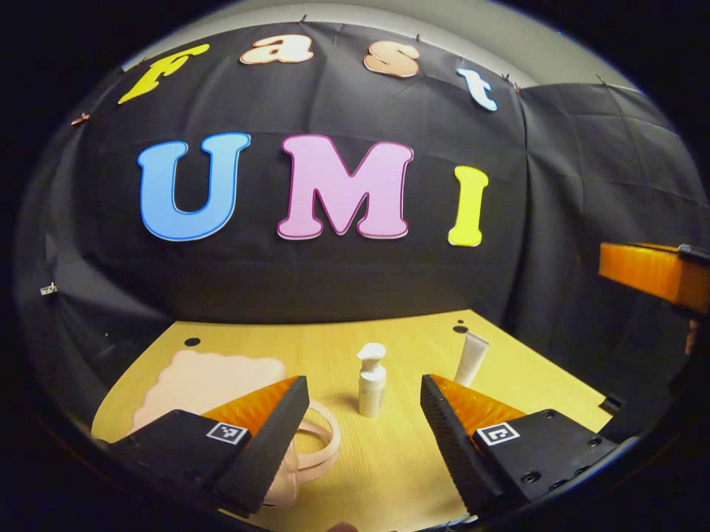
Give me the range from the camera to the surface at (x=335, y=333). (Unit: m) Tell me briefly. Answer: Maybe 0.684 m.
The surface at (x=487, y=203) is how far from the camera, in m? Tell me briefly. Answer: Estimated at 0.727 m.
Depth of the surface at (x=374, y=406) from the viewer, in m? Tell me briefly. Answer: Somewhere near 0.346 m.
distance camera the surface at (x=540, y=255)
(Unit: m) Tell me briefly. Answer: Around 0.745 m.
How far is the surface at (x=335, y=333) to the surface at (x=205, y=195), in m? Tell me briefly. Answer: Somewhere around 0.575 m.
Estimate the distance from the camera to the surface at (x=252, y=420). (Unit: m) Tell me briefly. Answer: Maybe 0.079 m.
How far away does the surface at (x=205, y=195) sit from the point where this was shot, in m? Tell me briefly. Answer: It's 0.510 m away.
